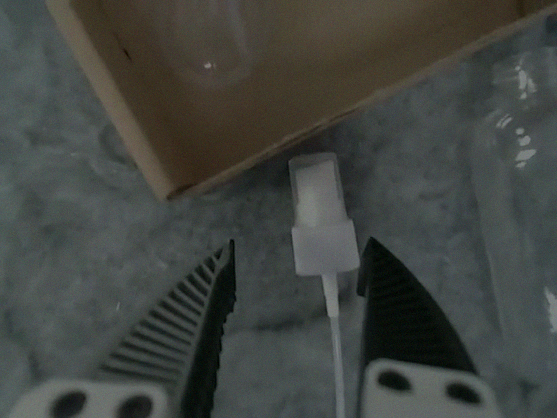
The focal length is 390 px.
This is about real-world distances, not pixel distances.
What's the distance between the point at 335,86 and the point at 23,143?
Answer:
0.134 m
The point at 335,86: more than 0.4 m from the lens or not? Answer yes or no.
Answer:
no
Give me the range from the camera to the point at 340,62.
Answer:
0.174 m
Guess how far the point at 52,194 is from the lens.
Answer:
0.165 m
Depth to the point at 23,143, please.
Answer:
0.163 m
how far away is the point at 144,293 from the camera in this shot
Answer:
0.168 m
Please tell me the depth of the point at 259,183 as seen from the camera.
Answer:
0.171 m
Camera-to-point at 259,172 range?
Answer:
0.171 m
